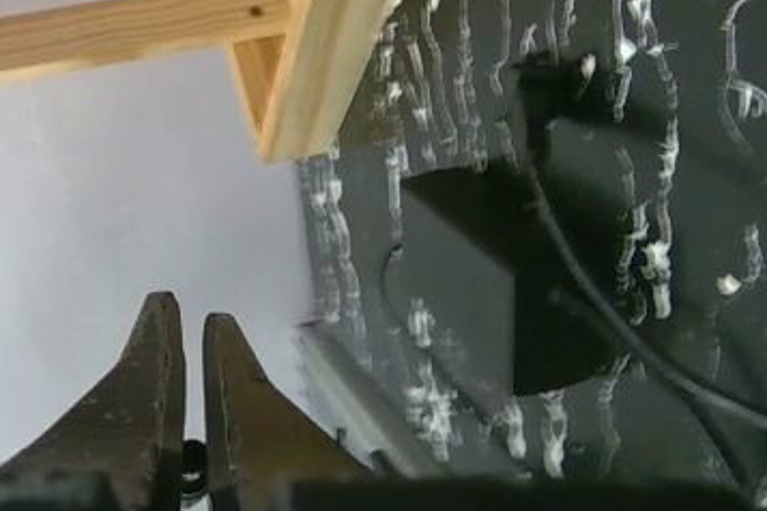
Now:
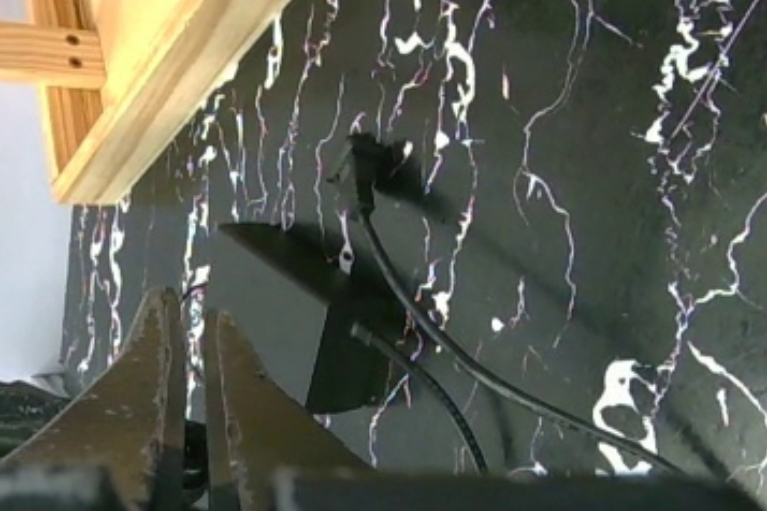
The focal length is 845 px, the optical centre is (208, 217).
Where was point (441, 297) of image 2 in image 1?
[659, 249]
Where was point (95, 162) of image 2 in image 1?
[286, 116]
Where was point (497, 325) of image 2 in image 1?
[731, 285]
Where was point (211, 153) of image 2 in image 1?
[397, 90]
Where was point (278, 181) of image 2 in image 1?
[464, 116]
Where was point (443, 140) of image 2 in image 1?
[628, 51]
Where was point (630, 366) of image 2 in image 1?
out of view
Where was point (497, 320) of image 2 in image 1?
[730, 279]
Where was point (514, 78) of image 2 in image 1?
out of view
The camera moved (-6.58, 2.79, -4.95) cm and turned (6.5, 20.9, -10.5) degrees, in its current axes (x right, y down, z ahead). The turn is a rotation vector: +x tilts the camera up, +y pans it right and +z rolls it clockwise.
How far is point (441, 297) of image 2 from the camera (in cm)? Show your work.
Match in image 1: (659, 249)
Lens distortion: small
Corrected for the turn = (659, 249) rotated by (-6.5, -20.9, 10.5) degrees = (299, 385)
Disparity in x = 299 - 441 = -142 px
Pixels from centre = 299 - 208 = 91 px
Depth = (focal length * move right - pixels from centre * move ahead) / disparity = (845 * (-6.58) - 91 * (-4.95)) / (-142) = (-5560.1 - (-450.45)) / (-142) = -5109.65 / (-142) = 36.0 cm
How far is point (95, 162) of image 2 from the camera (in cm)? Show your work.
Match in image 1: (286, 116)
Lens distortion: small
Corrected for the turn = (286, 116) rotated by (-6.5, -20.9, 10.5) degrees = (-17, 199)
Disparity in x = -17 - 95 = -112 px
Pixels from centre = -17 - 208 = -225 px
Depth = (focal length * move right - pixels from centre * move ahead) / disparity = (845 * (-6.58) - (-225) * (-4.95)) / (-112) = (-5560.1 - 1113.75) / (-112) = -6673.85 / (-112) = 59.6 cm
